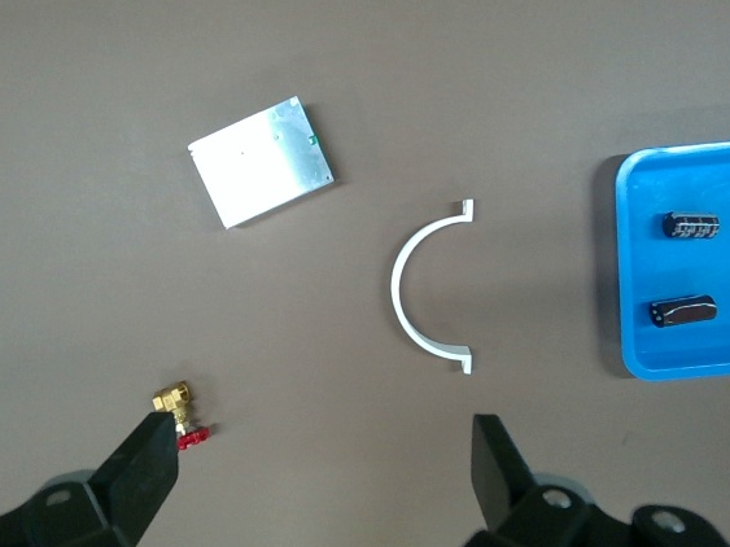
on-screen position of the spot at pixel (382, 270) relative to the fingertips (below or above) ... Above.
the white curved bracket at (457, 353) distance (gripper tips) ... 43.4 cm.
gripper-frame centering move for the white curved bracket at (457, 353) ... 12.6 cm right, 9.0 cm down.
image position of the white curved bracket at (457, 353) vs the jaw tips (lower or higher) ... Higher.
